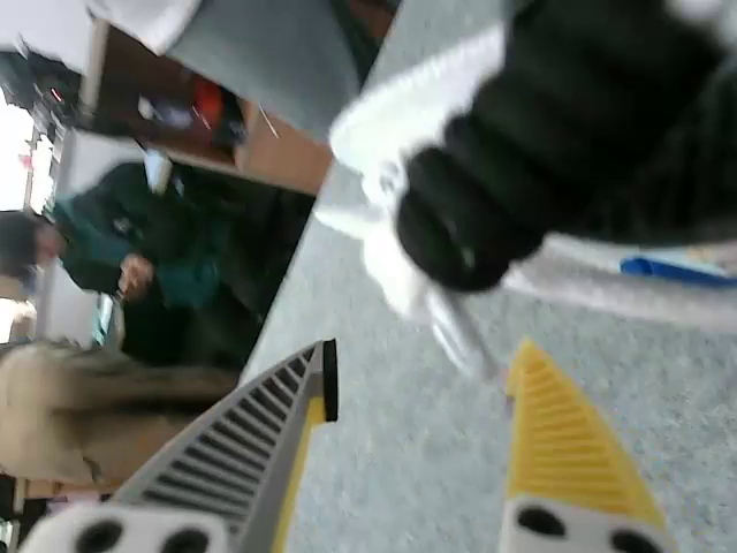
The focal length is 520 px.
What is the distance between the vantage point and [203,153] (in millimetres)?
1160

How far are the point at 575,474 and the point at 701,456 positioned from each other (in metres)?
0.20

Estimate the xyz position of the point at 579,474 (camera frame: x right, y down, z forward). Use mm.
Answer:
(37, 34, 88)

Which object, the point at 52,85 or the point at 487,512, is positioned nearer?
the point at 487,512

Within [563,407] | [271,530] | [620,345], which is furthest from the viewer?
[620,345]

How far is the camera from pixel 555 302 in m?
0.32

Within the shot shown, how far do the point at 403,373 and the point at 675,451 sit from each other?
0.21 metres

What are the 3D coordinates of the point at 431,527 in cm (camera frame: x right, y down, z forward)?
(5.3, 18.5, 37.7)

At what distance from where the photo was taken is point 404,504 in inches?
15.85

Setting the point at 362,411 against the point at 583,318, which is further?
the point at 362,411

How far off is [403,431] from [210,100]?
0.94 meters

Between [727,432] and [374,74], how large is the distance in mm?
416

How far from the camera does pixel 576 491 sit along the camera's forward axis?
0.08 metres

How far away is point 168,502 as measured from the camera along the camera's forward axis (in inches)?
3.15

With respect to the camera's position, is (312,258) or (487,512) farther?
(312,258)

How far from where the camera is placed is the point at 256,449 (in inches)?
3.68

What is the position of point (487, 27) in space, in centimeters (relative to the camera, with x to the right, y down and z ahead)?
(9.8, -18.2, 39.5)

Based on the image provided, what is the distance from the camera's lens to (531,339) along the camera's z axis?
32.8cm

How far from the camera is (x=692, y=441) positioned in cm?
24.7

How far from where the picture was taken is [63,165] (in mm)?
1816

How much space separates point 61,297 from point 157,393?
0.81 metres

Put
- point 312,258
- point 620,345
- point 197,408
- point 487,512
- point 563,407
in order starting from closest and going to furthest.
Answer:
point 563,407 → point 620,345 → point 487,512 → point 312,258 → point 197,408

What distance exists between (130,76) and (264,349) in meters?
0.72
